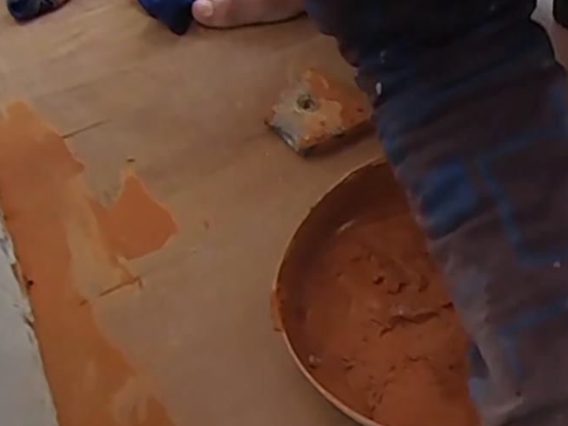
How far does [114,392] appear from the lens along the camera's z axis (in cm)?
37.4

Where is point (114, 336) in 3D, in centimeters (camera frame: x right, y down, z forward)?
(-10.2, 7.5, 39.8)

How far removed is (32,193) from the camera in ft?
1.551

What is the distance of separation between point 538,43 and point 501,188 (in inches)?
3.36

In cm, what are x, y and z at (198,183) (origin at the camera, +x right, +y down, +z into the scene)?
(-6.0, -2.1, 46.0)

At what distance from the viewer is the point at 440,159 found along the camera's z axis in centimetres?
27.6

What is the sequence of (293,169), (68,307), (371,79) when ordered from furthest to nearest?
(293,169) > (68,307) > (371,79)

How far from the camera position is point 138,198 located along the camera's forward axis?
459 mm

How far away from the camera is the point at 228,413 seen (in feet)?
1.186

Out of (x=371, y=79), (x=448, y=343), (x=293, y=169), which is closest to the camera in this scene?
(x=371, y=79)

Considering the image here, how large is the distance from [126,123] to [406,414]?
1.001ft

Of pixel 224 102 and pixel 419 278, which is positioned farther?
pixel 224 102

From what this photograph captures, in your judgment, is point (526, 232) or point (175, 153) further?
point (175, 153)

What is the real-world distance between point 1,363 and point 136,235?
0.127 metres

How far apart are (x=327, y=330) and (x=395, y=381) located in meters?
0.050

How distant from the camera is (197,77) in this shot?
52.4cm

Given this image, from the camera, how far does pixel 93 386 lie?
0.378 meters

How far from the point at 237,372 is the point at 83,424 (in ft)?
0.289

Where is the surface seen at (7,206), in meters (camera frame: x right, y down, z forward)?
(-0.192, -0.005, 0.462)

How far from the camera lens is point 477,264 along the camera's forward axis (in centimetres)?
26.1

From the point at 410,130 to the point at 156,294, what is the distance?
0.205 meters

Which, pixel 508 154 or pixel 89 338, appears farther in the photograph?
pixel 89 338

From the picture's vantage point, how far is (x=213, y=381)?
0.372 m
